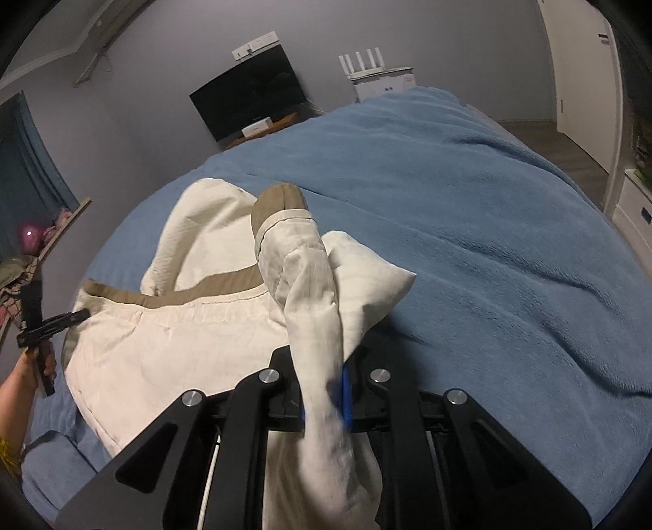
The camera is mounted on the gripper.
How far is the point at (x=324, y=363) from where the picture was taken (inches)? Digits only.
3.2
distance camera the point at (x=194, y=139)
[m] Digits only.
1.686
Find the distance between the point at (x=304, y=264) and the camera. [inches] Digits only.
3.9
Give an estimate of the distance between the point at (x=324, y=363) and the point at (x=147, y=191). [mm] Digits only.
2635
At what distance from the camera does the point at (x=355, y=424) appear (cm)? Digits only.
6.5
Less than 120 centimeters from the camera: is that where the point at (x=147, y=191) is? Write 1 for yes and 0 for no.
0
